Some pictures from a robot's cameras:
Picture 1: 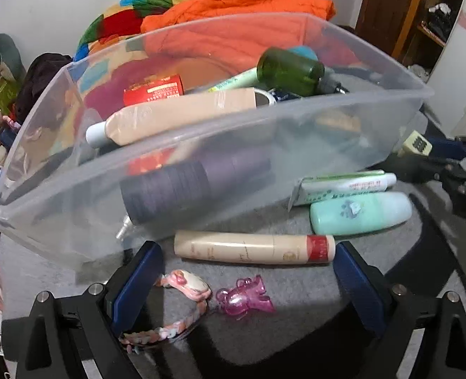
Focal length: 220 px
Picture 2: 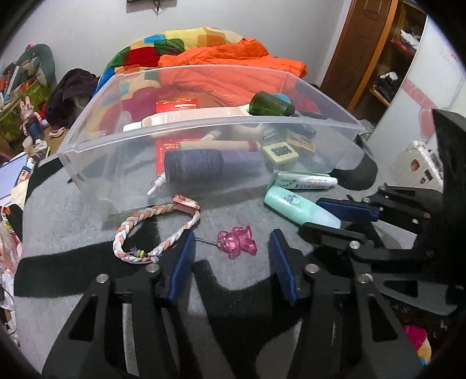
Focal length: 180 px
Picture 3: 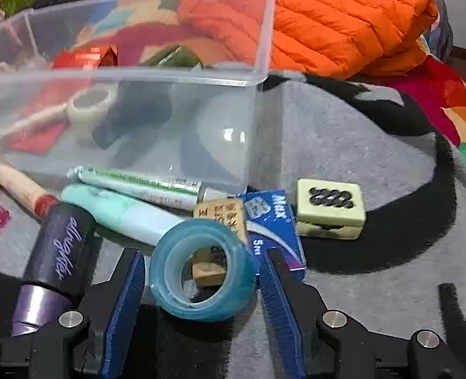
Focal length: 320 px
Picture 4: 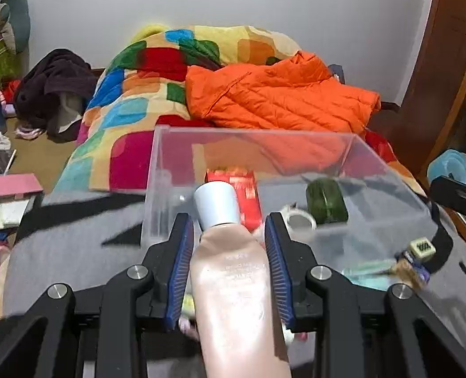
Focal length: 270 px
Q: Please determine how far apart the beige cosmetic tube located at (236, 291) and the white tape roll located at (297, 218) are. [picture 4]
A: 7 inches
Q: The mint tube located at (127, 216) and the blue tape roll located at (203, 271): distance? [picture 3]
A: 2 inches
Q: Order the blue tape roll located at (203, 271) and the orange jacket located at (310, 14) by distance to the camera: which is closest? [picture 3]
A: The blue tape roll
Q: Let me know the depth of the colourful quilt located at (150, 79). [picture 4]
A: 28 inches
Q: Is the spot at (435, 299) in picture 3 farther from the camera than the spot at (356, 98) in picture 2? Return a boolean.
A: False
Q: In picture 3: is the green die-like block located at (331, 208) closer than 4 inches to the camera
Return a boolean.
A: False
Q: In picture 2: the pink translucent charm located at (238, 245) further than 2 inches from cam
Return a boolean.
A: True
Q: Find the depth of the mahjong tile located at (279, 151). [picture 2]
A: 5 inches
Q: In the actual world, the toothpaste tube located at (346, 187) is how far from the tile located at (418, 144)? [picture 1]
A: 4 inches
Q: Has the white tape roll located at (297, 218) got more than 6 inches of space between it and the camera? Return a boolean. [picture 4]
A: True
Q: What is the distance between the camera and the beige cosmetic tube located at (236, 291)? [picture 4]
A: 4 inches
